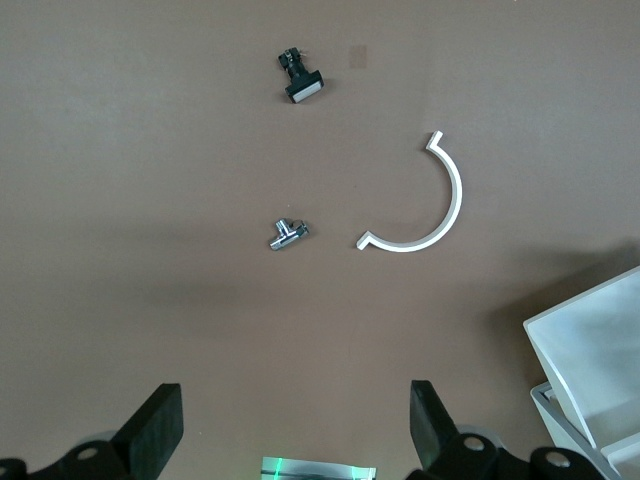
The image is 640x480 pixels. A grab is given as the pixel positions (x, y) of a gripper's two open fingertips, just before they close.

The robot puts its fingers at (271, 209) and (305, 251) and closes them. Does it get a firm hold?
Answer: Yes

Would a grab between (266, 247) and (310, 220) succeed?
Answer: Yes

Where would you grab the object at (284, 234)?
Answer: [[276, 214], [295, 246]]

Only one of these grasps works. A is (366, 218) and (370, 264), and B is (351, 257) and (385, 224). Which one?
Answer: B

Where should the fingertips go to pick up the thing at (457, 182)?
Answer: [[435, 217], [453, 229]]

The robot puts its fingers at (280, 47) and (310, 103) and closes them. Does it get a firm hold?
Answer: Yes

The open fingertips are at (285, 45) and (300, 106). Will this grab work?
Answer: Yes

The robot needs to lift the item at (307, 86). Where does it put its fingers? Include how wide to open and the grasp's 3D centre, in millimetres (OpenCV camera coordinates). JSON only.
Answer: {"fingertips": [[272, 98], [330, 61]], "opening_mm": 90, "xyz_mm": [-29, -221, 520]}

